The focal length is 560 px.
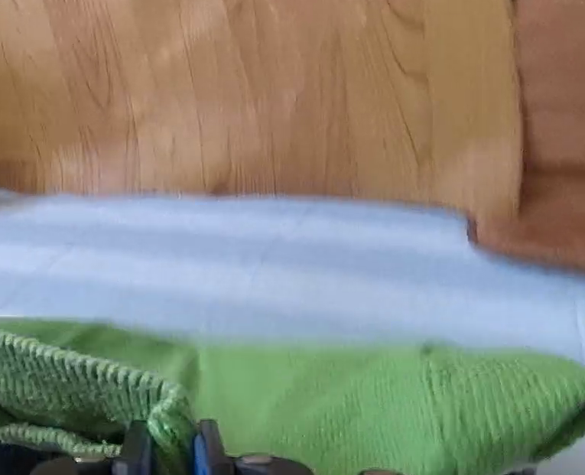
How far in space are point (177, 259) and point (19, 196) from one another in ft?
1.176

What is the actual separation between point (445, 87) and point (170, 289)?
0.329 metres

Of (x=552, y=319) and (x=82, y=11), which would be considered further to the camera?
(x=82, y=11)

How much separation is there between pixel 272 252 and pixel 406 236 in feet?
0.418

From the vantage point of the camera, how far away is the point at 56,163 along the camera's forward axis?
0.714 meters

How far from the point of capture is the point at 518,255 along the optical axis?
0.456 m

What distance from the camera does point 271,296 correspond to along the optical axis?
1.479 ft

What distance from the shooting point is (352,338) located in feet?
1.288

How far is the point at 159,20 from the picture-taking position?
1.923 feet

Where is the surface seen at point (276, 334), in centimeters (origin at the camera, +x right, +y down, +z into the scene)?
(-1.1, 7.0, 40.4)

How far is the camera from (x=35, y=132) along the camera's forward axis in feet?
2.297

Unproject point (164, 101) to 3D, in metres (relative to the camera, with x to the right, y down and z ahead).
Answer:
(-0.144, -0.161, 0.634)

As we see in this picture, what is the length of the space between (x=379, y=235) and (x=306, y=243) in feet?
0.232

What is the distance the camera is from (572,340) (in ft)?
1.178

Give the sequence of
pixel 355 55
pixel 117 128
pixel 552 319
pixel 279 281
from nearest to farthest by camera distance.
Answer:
pixel 552 319 < pixel 279 281 < pixel 355 55 < pixel 117 128

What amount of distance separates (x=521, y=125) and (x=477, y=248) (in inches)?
5.43

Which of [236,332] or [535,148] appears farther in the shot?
[535,148]

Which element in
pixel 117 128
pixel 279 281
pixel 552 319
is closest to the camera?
pixel 552 319

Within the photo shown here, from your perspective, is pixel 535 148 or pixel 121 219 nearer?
pixel 535 148

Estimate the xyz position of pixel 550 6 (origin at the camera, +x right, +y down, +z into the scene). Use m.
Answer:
(0.253, -0.219, 0.465)

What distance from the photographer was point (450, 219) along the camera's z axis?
1.819ft

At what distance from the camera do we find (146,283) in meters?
0.486

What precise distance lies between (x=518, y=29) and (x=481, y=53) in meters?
0.046
